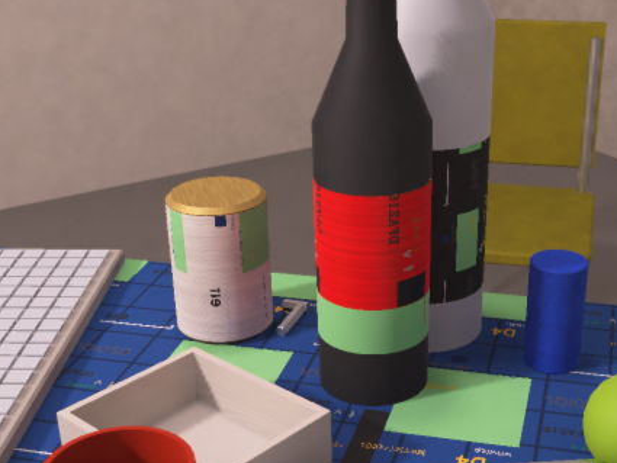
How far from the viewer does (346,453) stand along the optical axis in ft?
2.072

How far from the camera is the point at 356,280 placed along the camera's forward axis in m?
0.648

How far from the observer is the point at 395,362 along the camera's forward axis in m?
0.671

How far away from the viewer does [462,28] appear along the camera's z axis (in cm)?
66.2

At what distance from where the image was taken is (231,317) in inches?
29.79

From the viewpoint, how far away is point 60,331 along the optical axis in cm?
76.7

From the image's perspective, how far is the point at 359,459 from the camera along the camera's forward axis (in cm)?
62.5

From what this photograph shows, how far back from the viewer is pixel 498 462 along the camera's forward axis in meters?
0.617

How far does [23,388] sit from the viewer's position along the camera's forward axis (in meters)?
0.691
